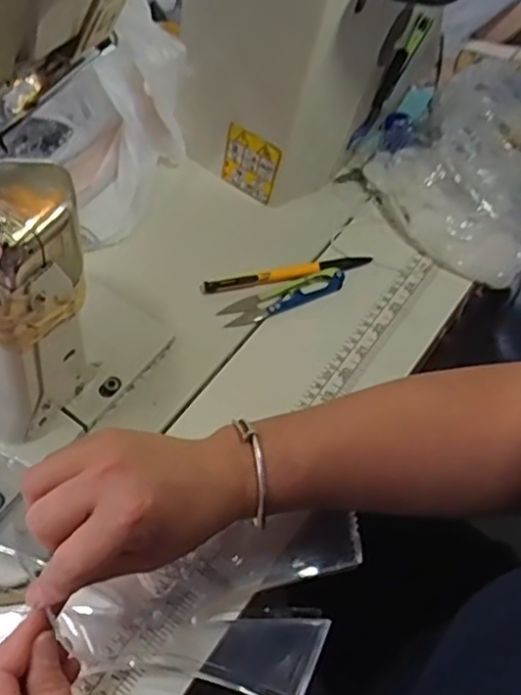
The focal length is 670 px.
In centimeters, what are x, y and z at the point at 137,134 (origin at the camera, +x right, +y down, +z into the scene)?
(-10.7, -17.9, 57.1)

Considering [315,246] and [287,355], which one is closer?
[315,246]

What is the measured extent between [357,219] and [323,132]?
7.8 cm

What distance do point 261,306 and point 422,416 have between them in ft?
0.622

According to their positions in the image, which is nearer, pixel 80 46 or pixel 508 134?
pixel 80 46

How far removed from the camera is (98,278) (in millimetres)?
507

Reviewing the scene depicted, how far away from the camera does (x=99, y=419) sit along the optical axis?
0.450 m

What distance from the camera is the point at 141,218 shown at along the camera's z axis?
0.548 m

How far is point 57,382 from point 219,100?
0.926ft

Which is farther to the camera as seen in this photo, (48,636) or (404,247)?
(404,247)

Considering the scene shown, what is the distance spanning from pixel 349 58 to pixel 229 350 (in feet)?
0.749

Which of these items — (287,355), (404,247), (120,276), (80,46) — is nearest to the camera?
(80,46)

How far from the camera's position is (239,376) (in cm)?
69.9

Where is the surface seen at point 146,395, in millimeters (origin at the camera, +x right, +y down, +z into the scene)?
(-83, 35, 468)

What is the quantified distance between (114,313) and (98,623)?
0.238 meters

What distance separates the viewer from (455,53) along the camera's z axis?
0.725 meters

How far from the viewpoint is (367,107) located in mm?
586

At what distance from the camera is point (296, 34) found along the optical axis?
0.492 metres

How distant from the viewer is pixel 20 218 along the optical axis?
0.309 metres

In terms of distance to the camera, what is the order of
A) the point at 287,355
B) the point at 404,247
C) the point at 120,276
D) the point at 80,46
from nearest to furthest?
the point at 80,46 < the point at 120,276 < the point at 404,247 < the point at 287,355

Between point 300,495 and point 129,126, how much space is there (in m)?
0.365

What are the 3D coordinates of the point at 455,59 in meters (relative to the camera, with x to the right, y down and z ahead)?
(0.192, -0.289, 0.729)

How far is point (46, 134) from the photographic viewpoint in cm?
61.0
